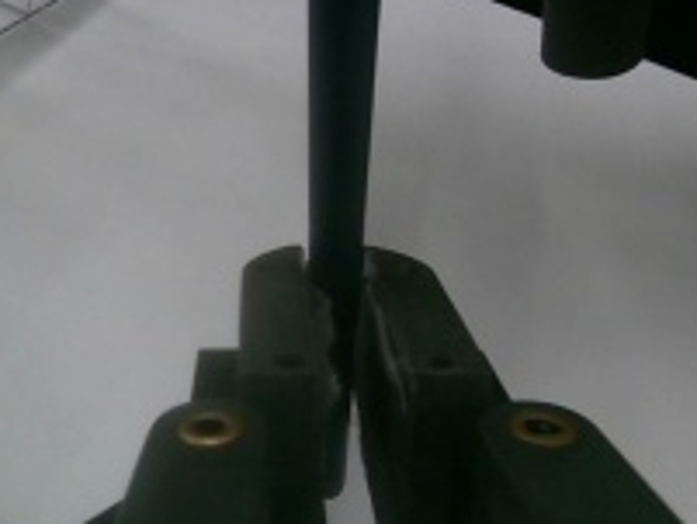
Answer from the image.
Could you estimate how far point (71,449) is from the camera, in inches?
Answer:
6.6 in.
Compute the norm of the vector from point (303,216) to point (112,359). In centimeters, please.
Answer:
9.2 cm.
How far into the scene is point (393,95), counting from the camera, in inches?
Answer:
13.4 in.
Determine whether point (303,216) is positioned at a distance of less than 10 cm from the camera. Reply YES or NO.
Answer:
NO.
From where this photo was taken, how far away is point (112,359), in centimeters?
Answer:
19.1 cm.
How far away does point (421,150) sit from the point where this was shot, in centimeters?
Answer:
31.3 cm.
